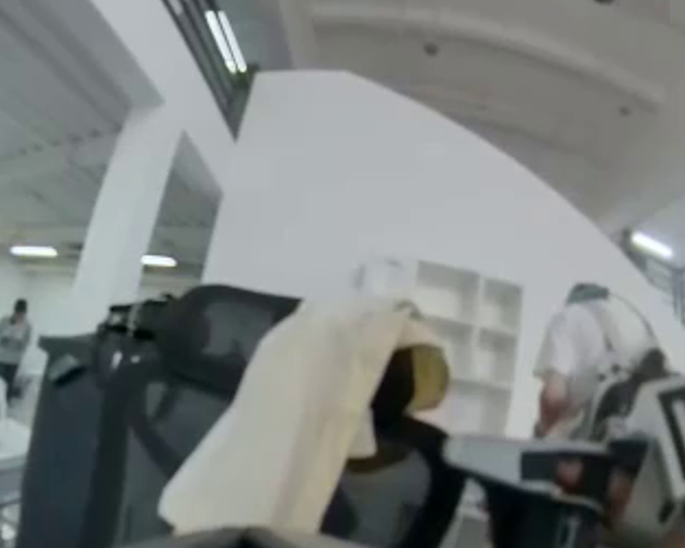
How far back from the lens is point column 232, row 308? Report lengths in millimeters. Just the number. 468
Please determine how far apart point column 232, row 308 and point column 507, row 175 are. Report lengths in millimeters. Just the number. 2762
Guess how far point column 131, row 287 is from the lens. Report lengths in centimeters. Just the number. 141.4
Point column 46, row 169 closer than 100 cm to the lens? nope
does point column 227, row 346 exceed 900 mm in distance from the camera nope
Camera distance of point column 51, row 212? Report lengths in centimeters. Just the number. 323.7
